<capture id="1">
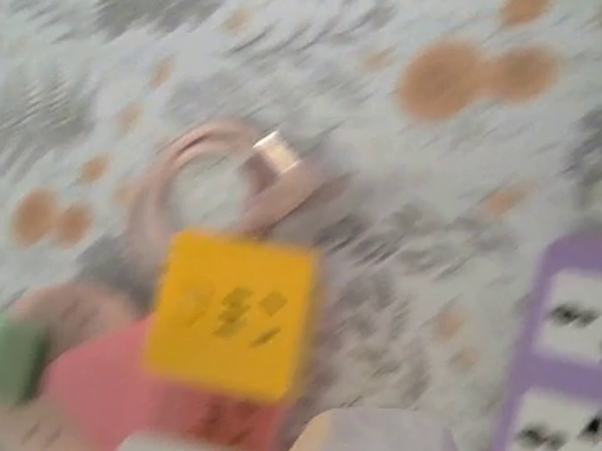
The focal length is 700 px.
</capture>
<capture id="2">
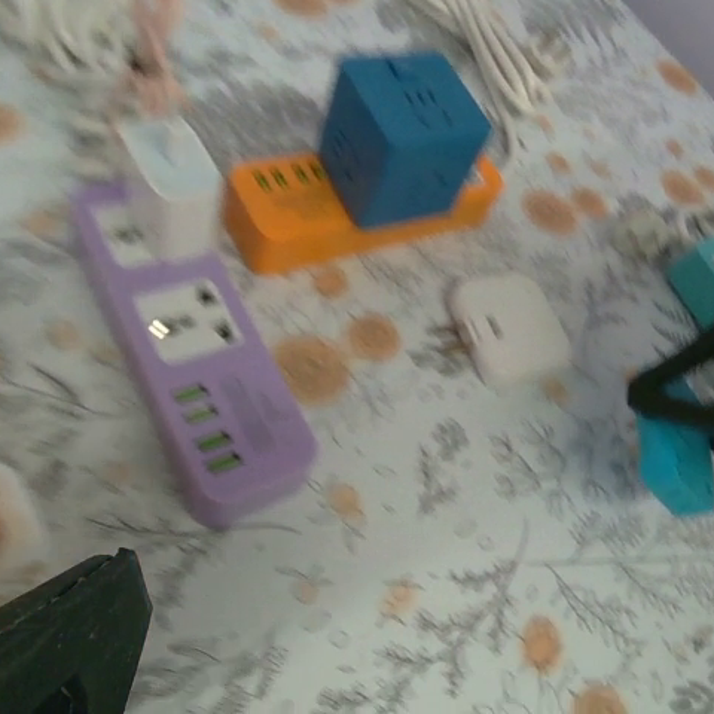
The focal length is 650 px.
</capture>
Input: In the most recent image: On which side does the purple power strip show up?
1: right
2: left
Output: 2
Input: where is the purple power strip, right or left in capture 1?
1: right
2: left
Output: 1
